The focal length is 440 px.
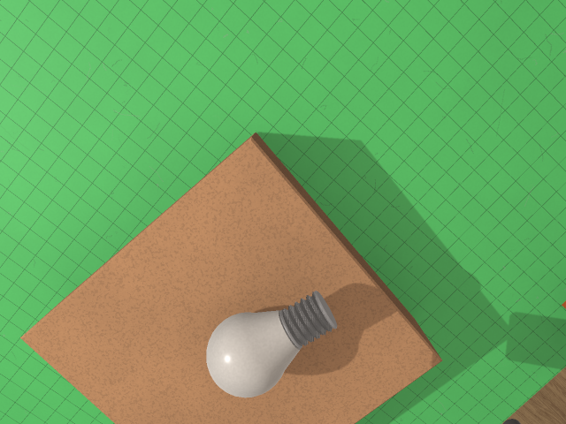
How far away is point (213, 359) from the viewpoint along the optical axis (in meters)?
0.134

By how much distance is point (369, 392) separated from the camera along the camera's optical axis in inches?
6.39

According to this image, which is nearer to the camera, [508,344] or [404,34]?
[404,34]

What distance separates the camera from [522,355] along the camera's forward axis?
199 millimetres

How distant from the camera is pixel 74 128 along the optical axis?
6.79 inches

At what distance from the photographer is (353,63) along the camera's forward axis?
0.169 meters

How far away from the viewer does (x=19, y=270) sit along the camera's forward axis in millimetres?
185

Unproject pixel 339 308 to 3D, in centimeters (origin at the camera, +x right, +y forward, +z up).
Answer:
(2.0, 15.4, -3.4)

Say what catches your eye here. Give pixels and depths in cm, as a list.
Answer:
- box (220, 274): 15.1 cm
- bulb (263, 344): 13.2 cm

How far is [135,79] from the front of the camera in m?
0.169

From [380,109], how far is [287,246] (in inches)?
2.69

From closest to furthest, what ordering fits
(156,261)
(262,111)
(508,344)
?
(156,261), (262,111), (508,344)

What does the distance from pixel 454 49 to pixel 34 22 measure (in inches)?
6.26

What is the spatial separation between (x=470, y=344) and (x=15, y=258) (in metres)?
0.202

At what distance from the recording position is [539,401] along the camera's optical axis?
1.172 metres

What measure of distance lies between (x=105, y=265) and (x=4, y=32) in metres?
0.097

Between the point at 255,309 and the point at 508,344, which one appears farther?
the point at 508,344

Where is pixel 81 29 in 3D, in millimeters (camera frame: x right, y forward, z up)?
(-76, 164, 69)
